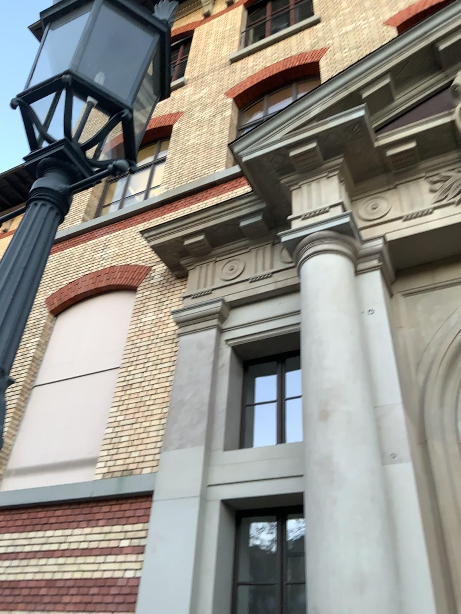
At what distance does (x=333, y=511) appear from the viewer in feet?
11.2

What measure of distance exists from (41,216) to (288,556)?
13.5 ft

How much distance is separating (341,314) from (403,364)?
2.91ft

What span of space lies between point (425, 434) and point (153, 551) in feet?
8.53

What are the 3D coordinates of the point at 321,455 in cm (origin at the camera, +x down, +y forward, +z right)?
(112, 370, 67)

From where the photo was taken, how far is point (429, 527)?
12.7ft

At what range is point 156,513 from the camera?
479 centimetres

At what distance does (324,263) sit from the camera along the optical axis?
4891 mm

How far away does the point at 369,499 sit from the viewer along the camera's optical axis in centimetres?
350

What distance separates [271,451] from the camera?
4.84 metres

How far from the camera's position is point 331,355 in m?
4.20

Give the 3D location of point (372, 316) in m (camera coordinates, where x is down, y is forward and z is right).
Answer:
(0.14, 4.66, 1.30)

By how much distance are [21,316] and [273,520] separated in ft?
13.3

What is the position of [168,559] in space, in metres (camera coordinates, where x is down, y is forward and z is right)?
(2.29, 4.53, -0.54)

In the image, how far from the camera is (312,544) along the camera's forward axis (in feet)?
11.2

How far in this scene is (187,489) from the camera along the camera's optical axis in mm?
4895
